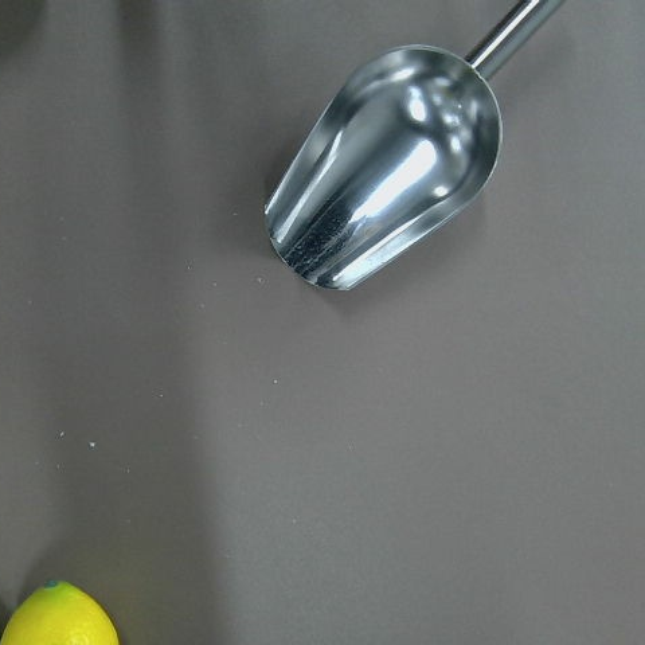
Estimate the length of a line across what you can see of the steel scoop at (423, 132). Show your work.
Actual span: about 9.5 cm
Opposite edges: (351, 78), (487, 180)
Span in pixels = sqrt((487 - 351)^2 + (180 - 78)^2) = 170 px
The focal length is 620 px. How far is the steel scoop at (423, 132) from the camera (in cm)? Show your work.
Distance = focal length * actual span / span in pixels = 620 * 9.5 / 170 = 34.6 cm
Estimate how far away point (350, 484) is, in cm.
38.5
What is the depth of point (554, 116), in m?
0.383
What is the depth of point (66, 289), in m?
0.381
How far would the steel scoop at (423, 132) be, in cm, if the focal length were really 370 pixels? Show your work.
Distance = focal length * actual span / span in pixels = 370 * 9.5 / 170 = 20.7 cm
